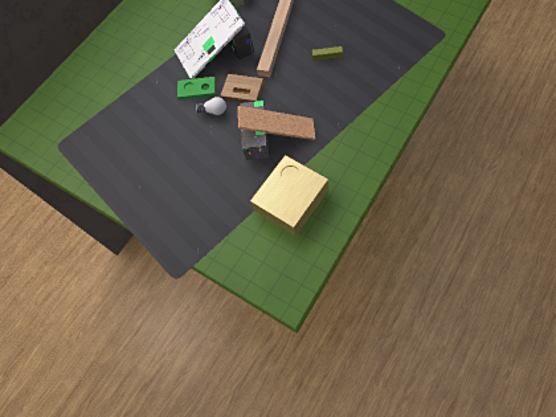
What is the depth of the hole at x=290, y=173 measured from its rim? about 0.004 m
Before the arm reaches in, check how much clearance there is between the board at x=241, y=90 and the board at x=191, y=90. about 0.013 m
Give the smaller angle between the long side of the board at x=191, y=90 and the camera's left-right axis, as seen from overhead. about 3 deg
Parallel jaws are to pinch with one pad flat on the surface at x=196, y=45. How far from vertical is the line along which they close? about 29 deg
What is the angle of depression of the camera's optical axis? about 65 deg
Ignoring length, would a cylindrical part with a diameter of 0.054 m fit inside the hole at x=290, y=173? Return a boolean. false
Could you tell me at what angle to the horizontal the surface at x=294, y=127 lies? about 27 deg
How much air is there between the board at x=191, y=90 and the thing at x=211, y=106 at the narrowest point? about 0.019 m
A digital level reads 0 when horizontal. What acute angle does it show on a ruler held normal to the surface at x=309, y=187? about 90 deg
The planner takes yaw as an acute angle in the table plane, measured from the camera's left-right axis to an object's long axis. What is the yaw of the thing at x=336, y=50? about 4 deg
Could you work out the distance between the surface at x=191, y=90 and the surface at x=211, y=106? about 0.067 m
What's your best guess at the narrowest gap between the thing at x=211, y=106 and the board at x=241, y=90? about 0.009 m
